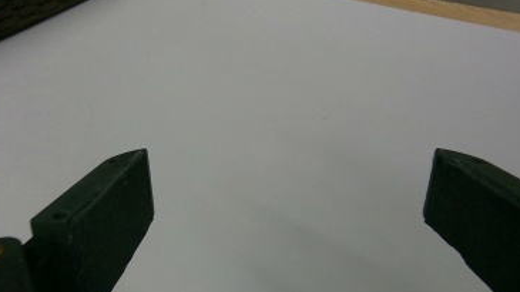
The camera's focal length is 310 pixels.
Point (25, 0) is 1.2 in above the table.
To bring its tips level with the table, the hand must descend 3.6 in.
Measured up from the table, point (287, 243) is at 0.0 in.
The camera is 7.0 in above the table.
